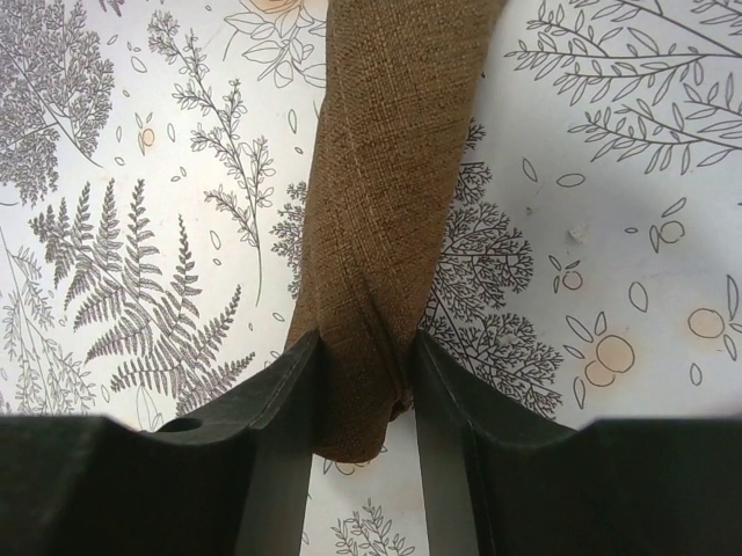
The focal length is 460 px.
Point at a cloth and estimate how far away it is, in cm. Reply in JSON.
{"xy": [406, 58], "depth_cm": 12.2}
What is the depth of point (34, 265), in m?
0.245
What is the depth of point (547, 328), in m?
0.140
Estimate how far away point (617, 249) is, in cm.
13.0
